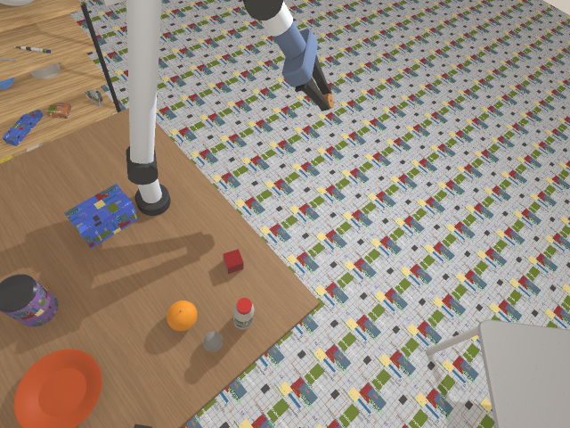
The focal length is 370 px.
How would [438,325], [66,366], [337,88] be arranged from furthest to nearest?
[337,88], [438,325], [66,366]

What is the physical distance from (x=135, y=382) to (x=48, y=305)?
23.4cm

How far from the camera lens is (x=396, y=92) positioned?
8.746ft

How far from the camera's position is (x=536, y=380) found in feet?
4.124

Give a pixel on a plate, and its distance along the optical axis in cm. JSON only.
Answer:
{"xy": [58, 390], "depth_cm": 70.7}

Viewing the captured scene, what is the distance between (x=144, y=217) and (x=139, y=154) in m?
0.217

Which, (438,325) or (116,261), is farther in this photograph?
(438,325)

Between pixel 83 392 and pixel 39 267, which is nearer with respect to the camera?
pixel 83 392

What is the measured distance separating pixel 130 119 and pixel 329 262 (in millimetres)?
1379

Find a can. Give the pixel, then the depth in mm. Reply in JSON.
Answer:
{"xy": [27, 300], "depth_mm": 683}

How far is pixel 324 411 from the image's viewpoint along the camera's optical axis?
60.73 inches

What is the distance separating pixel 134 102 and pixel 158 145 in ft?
1.323

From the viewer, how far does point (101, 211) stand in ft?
2.726

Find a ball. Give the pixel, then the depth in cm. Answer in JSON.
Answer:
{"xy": [213, 341], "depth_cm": 75.4}

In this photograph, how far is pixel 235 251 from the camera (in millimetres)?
865

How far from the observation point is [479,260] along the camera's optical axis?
2017mm

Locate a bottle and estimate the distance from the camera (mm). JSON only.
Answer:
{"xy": [243, 314], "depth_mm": 734}

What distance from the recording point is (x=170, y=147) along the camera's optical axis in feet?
3.433

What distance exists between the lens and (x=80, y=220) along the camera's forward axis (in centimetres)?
81.4

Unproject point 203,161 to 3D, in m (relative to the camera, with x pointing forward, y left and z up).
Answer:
(2.131, 0.467, 0.299)

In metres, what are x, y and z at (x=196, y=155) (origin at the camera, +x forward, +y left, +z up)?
(2.148, 0.512, 0.337)
